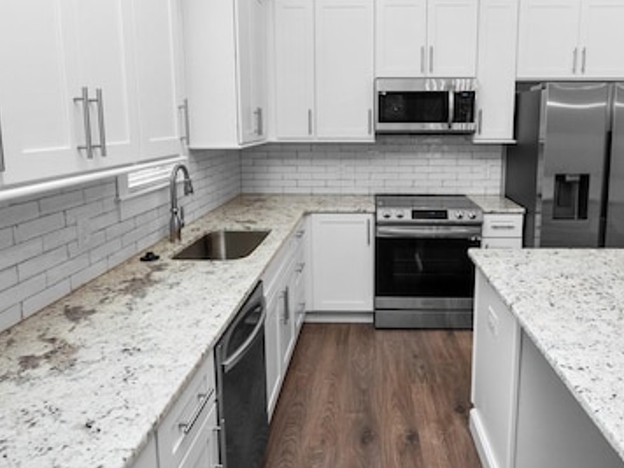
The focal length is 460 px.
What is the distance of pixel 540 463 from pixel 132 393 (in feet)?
5.01

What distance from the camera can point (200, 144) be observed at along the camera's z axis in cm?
274

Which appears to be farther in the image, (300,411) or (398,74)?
(398,74)

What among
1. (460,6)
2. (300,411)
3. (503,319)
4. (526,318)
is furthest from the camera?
(460,6)

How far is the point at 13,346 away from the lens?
1.42m

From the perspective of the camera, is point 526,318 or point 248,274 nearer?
point 526,318

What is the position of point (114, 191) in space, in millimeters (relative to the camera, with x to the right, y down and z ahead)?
(-822, -193, 2073)

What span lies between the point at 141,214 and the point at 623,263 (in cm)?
218

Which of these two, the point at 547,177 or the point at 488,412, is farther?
the point at 547,177

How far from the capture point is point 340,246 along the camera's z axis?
3.43m

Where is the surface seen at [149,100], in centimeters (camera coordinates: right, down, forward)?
(-61, -52, 181)

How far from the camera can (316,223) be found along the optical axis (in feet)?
11.2

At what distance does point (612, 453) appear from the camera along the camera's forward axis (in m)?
1.73

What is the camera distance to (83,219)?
1877 mm

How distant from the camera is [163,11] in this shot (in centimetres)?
188

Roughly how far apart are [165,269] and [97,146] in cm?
74

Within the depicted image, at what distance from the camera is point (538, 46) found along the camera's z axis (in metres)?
3.16

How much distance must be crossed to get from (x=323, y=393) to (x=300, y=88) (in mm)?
2140

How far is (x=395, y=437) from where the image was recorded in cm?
235

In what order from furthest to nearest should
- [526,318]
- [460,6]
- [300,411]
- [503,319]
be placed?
[460,6], [300,411], [503,319], [526,318]

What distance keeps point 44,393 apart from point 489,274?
4.84ft

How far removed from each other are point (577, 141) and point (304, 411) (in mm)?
2375

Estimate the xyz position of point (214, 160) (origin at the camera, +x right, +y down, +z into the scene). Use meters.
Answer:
(-0.66, -0.53, 3.30)
